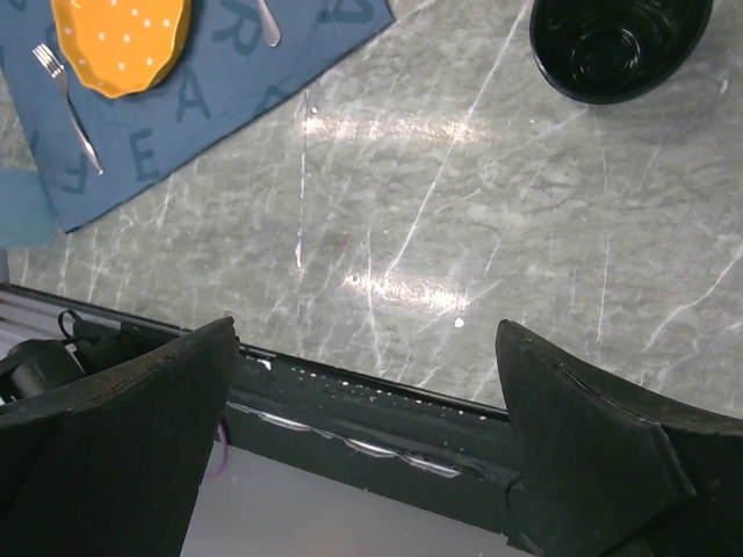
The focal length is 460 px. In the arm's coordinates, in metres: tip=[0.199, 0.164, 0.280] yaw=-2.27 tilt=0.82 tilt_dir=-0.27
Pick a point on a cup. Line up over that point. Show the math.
Cup: pixel (601, 51)
Where the gripper would land: (505, 254)
Error right in the picture ≈ 0.067 m
Error up in the picture ≈ 0.150 m
Picture right, in the arm's axes = (cos(yaw), sin(yaw)) = (cos(-2.27), sin(-2.27)) = (-0.644, -0.765)
Picture up, in the arm's axes = (-sin(yaw), cos(yaw)) = (0.765, -0.644)
Move = error right * picture right + error up * picture up = 0.067 * (-0.644, -0.765) + 0.150 * (0.765, -0.644) = (0.072, -0.148) m
New position = tip + move = (0.199, 0.164) + (0.072, -0.148) = (0.271, 0.016) m
Length of the move = sqrt(0.072^2 + (-0.148)^2) = 0.165 m
Lined up before the move (within 0.02 m)? 0.165 >= 0.02, so no
